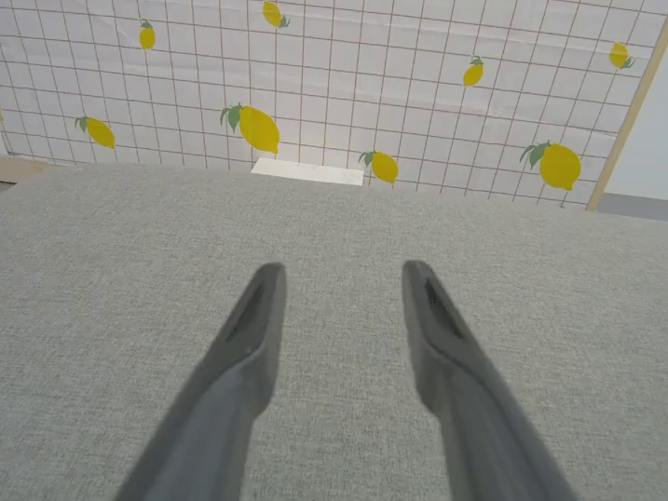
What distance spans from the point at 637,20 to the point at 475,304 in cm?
74.8

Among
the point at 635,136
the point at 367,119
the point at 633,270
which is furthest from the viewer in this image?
the point at 635,136

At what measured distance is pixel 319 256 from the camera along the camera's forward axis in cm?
31.9

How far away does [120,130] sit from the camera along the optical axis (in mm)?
963

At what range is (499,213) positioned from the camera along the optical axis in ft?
1.266

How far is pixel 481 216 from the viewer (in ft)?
1.241

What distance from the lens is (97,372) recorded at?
0.227 meters

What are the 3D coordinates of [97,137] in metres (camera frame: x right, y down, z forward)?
(-0.514, -0.247, 0.977)

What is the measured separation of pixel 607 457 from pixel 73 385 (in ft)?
0.822

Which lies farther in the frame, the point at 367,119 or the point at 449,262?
the point at 367,119

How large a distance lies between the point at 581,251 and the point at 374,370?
207 millimetres

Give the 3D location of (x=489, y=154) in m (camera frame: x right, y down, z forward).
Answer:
(0.306, -0.192, 0.905)

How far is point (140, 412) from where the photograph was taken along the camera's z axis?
211 mm

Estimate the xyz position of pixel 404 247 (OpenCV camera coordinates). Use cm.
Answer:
(5.1, -0.3, 33.3)

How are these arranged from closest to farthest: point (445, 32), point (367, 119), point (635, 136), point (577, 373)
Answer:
point (577, 373)
point (445, 32)
point (367, 119)
point (635, 136)

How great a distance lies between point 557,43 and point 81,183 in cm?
77.6

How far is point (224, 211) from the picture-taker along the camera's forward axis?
0.367 metres

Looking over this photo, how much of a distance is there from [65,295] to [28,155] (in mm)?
957

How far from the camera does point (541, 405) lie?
223mm

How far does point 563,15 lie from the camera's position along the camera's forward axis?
75.4 cm

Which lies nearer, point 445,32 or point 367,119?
point 445,32

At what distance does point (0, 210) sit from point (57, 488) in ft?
0.857

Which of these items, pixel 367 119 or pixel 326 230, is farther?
pixel 367 119
